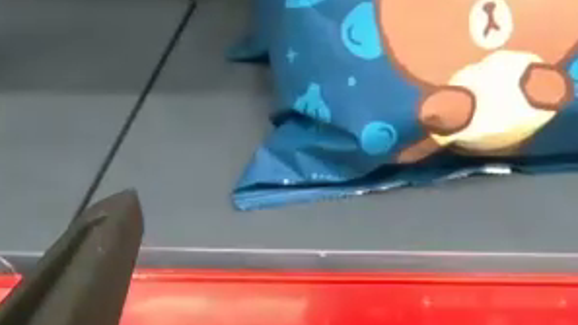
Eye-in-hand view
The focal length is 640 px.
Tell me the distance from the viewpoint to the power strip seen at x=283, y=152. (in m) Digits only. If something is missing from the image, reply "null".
null
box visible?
no
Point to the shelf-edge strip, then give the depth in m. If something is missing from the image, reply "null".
x=349, y=316, 0.246 m
